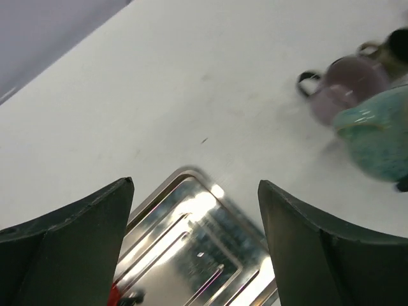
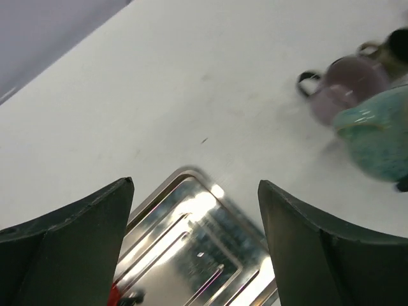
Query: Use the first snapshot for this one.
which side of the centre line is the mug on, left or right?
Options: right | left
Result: right
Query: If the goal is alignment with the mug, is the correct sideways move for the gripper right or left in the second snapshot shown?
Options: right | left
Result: right
